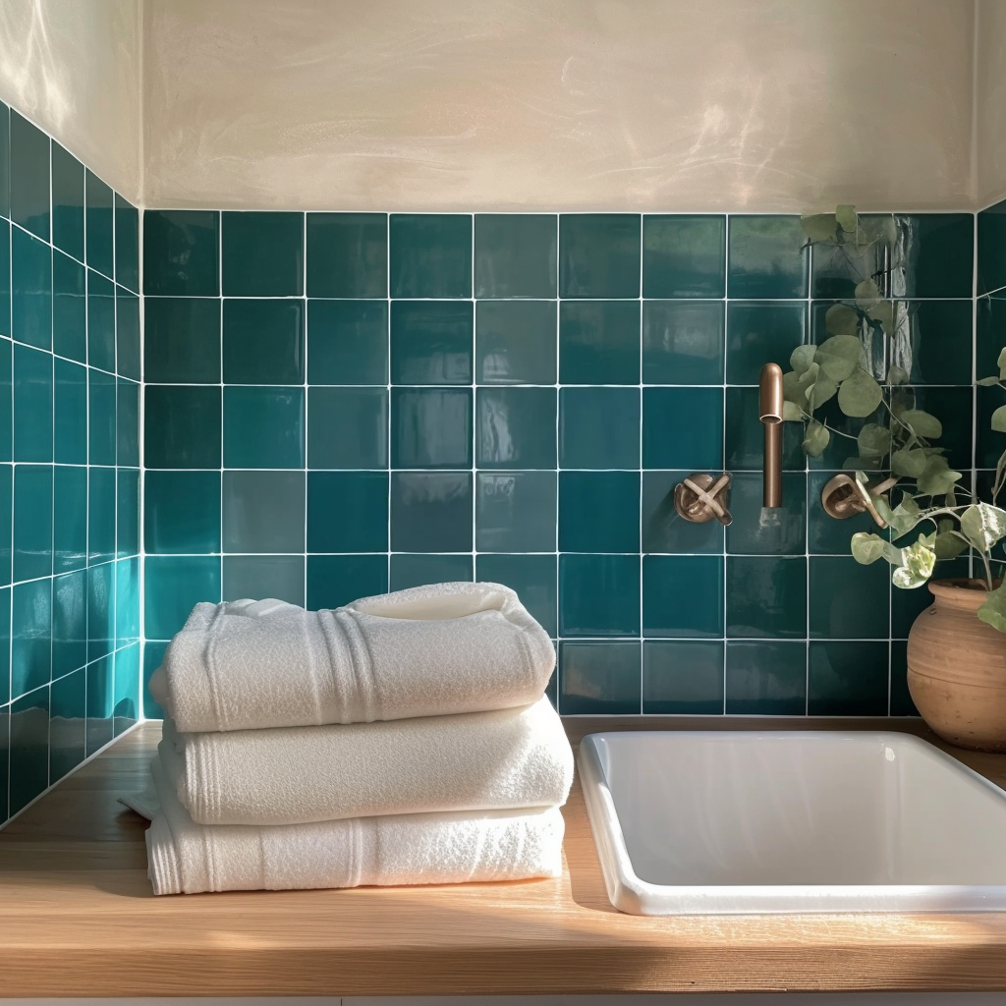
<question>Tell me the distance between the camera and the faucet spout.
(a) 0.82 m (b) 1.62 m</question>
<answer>b</answer>
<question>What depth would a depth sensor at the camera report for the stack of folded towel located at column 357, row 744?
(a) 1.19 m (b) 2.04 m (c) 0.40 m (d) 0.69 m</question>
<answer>a</answer>
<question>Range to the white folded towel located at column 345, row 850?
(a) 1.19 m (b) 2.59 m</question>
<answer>a</answer>
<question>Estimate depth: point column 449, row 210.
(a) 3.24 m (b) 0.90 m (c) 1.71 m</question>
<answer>c</answer>
